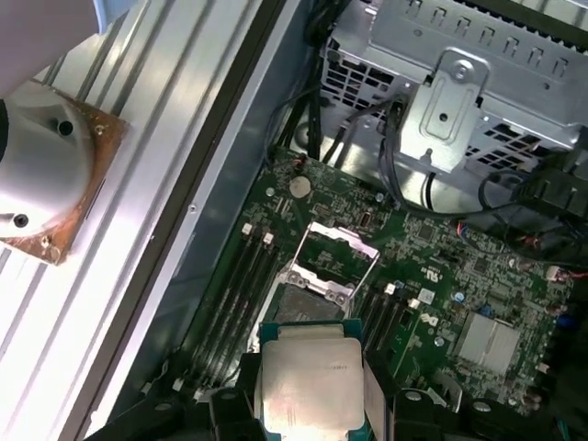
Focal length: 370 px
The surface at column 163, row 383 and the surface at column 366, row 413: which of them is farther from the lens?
the surface at column 163, row 383
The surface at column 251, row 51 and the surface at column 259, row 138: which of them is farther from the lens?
the surface at column 259, row 138
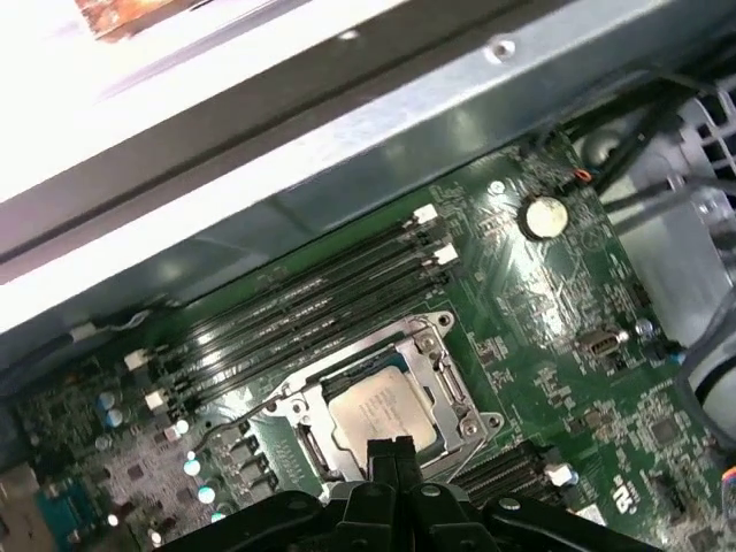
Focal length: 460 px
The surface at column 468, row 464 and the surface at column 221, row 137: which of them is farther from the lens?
the surface at column 468, row 464
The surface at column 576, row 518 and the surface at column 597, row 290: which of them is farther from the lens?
the surface at column 597, row 290
